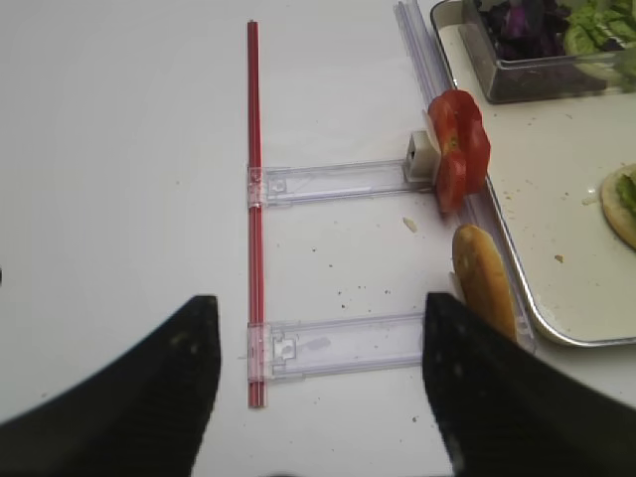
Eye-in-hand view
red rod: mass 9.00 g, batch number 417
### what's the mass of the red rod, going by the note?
9.00 g

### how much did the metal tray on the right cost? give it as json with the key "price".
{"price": "can't tell from the photo"}

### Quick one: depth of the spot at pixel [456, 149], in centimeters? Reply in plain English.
The camera sees the spot at pixel [456, 149] at a depth of 35.3 cm.

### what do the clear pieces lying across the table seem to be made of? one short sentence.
they seem to be made of clear plastic.

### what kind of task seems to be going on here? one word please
cooking

